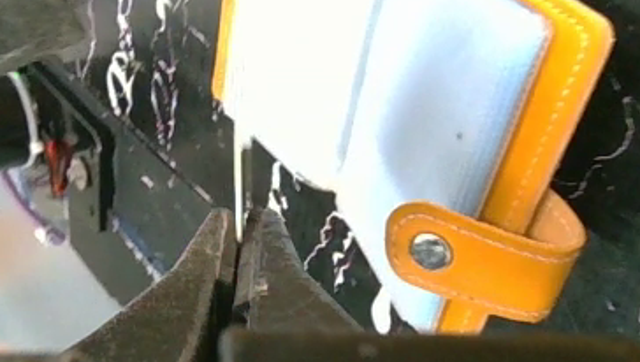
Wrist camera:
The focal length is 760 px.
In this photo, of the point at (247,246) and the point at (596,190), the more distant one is the point at (596,190).
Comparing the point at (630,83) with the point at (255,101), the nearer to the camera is the point at (630,83).
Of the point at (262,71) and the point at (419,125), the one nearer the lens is the point at (419,125).
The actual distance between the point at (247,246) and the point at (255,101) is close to 6.4 in.
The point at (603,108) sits 7.3 in from the camera.
